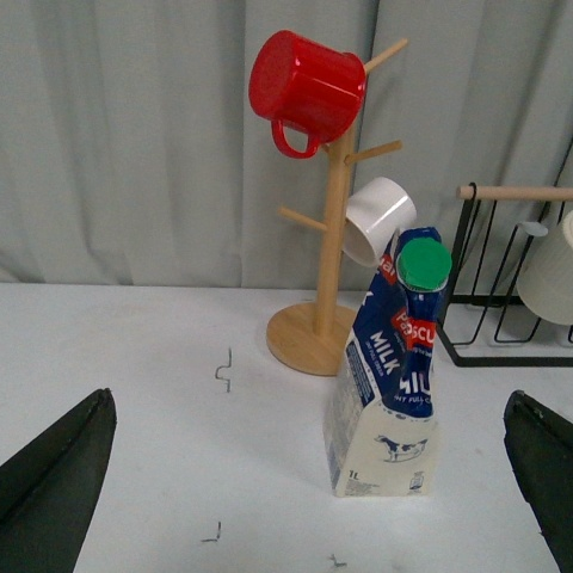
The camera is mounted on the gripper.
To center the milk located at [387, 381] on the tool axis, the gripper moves 3.1 inches to the right and 5.5 inches down.
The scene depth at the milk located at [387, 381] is 12.6 inches.
